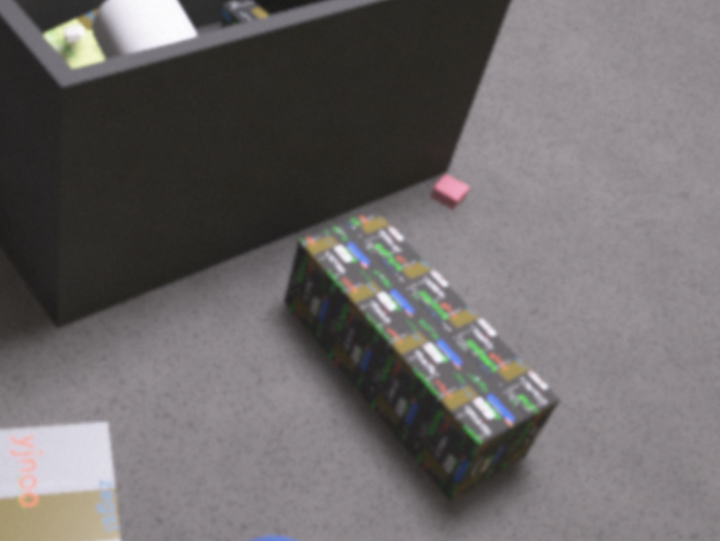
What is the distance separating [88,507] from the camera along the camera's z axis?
62.5cm

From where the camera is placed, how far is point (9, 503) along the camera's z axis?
0.614 m

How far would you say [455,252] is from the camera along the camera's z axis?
0.882 m

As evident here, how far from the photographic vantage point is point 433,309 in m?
0.731

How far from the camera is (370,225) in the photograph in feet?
2.548

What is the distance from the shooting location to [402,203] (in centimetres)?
91.1

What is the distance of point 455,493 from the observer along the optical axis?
2.300 feet
